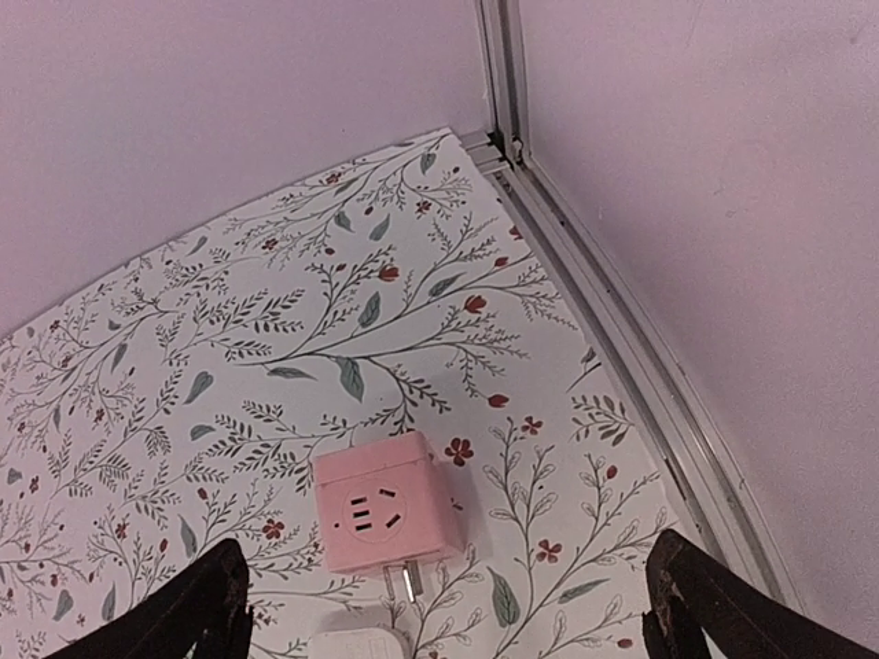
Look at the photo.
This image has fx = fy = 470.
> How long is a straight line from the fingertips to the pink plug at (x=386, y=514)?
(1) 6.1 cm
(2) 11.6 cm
(2)
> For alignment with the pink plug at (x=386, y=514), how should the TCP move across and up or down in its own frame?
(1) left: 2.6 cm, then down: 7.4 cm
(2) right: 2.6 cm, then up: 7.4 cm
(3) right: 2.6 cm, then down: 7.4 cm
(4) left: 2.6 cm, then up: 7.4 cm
(1)
